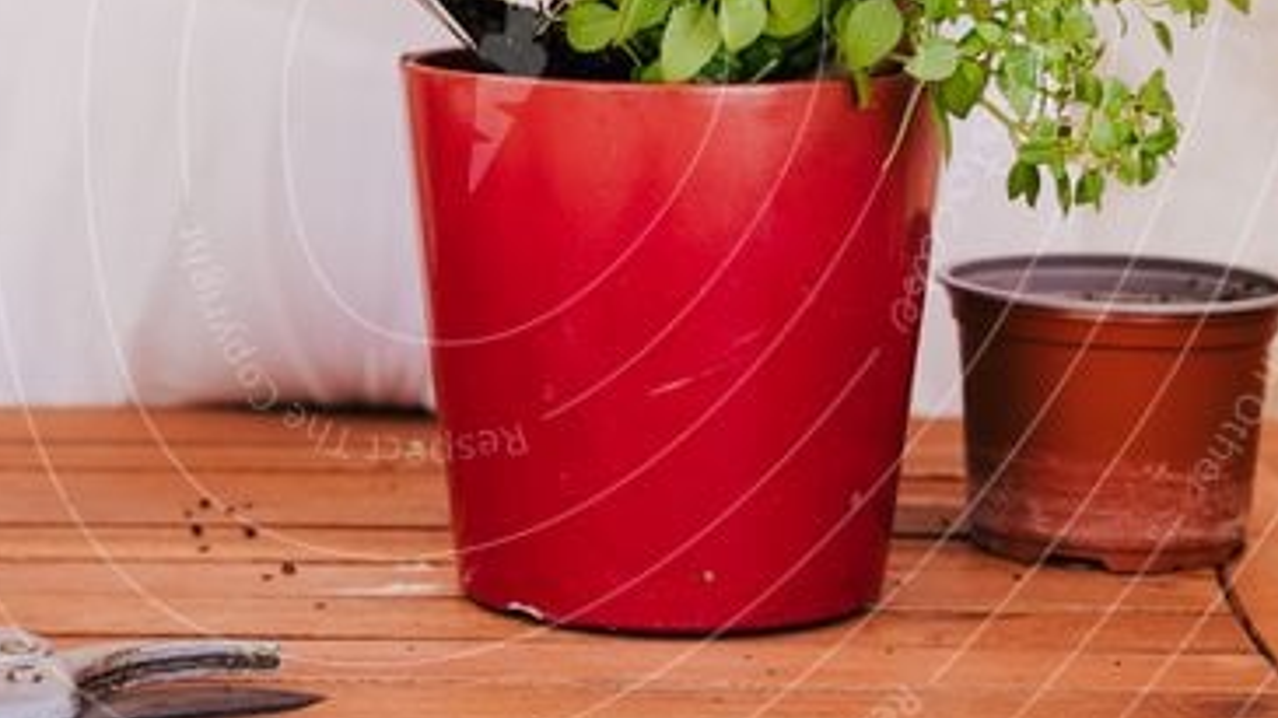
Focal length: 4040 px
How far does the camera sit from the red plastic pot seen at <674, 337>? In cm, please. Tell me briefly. Maybe 107.9 cm.
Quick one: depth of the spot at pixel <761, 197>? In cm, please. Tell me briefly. Its depth is about 107.1 cm.
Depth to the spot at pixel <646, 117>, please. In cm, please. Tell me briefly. Close to 107.0 cm.
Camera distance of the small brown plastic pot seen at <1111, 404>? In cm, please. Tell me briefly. 115.0 cm or so.
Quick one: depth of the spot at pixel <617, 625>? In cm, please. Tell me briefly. 110.1 cm, roughly.
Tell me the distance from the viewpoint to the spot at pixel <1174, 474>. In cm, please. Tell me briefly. Maybe 115.3 cm.
